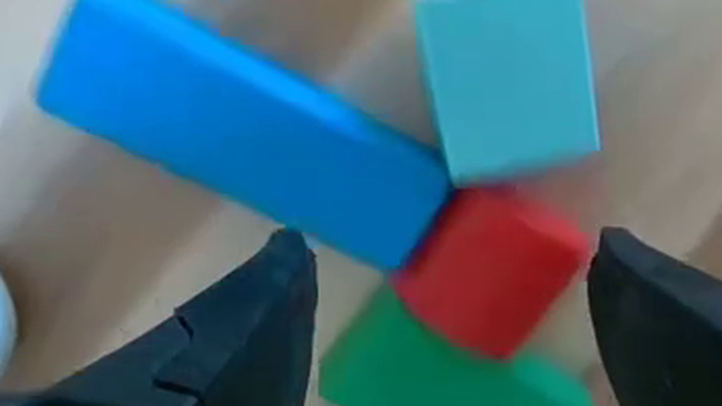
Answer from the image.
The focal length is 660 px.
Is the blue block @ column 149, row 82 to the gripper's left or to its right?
left
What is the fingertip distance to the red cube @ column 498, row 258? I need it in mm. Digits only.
26
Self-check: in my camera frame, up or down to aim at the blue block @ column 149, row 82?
up
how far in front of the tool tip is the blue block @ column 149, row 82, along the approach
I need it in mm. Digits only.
17
